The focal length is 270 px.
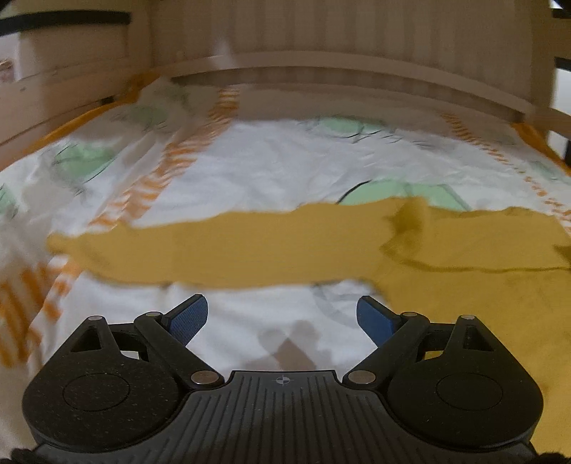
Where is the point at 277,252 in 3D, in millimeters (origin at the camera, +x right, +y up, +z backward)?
(-5, -14, -247)

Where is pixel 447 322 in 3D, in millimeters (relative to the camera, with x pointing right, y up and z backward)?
(131, -67, -173)

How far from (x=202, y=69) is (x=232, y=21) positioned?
23.8 centimetres

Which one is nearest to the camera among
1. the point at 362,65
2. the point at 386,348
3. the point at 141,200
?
the point at 386,348

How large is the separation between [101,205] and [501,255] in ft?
1.789

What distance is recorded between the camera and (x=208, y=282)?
0.703ft

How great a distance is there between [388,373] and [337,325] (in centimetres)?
12.6

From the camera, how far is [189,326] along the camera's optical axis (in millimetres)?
102

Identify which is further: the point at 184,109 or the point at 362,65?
the point at 362,65

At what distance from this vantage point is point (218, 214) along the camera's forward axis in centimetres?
30.3

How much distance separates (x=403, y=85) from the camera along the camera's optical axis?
0.830 meters

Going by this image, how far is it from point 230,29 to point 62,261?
1010mm

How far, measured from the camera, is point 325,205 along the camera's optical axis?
0.319 m

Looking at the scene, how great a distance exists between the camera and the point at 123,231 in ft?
0.893

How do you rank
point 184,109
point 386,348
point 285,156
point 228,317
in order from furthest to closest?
point 184,109 > point 285,156 > point 228,317 > point 386,348

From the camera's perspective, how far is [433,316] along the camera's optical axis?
181 millimetres

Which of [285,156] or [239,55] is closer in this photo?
[285,156]

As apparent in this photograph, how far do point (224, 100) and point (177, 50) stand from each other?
1.308 feet

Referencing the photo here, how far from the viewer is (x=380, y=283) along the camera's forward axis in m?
0.214

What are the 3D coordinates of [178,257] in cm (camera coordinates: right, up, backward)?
(-9.9, -1.8, -24.0)

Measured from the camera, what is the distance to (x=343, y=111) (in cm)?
76.0

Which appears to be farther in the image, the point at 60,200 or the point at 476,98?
the point at 476,98

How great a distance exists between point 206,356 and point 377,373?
0.131 m
